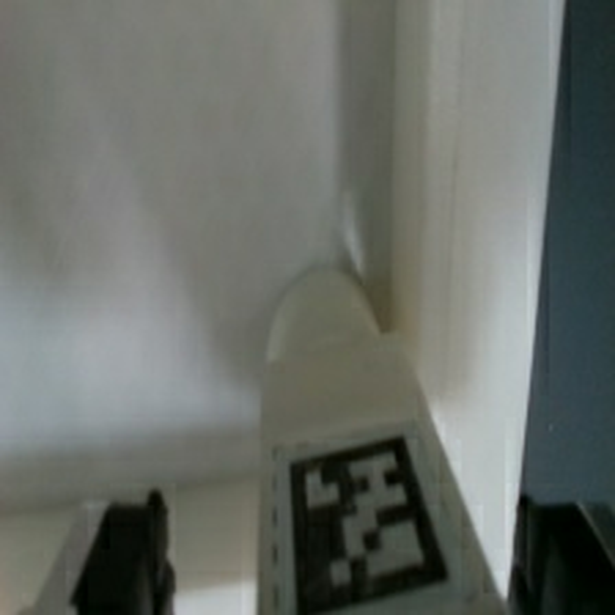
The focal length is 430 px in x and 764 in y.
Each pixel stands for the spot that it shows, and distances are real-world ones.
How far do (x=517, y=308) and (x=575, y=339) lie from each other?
5.0cm

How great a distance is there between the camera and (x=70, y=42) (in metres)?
0.103

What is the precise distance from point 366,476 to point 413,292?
0.035 metres

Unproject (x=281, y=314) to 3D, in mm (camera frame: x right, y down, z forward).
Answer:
(-8, 2, 116)

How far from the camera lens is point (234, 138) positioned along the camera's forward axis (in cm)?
11.1

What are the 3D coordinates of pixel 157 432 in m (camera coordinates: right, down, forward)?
(-0.044, 0.021, 0.125)

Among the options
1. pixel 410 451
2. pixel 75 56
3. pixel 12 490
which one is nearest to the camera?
pixel 410 451

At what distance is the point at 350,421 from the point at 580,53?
89 millimetres

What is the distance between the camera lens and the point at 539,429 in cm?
14.1

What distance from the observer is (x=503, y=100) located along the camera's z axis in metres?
0.090

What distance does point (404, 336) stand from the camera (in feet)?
0.354

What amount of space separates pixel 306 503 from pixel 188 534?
57mm

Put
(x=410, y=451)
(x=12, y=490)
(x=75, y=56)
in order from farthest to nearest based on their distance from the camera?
(x=12, y=490)
(x=75, y=56)
(x=410, y=451)

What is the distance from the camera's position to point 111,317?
0.117 metres

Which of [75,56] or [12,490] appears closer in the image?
[75,56]

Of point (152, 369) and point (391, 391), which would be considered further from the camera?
point (152, 369)

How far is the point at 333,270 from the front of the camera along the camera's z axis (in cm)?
11.9

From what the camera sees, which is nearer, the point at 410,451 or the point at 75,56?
the point at 410,451

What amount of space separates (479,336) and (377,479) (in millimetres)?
40

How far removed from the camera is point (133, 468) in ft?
0.413

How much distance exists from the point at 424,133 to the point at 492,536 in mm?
63

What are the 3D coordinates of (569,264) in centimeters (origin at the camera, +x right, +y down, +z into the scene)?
(7.7, -0.6, 13.0)

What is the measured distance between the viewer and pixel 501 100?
9.0 centimetres
